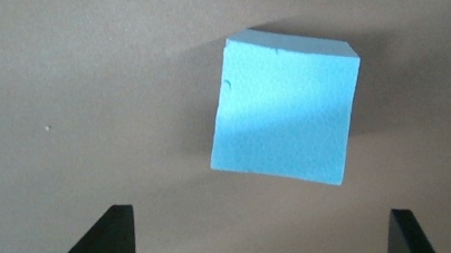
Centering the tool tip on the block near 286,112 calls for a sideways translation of 0.9 centimetres to the right.
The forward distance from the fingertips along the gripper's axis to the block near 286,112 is 2.1 centimetres.
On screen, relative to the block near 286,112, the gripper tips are lower.
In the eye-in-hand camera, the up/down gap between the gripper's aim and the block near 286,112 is 4.3 centimetres up.
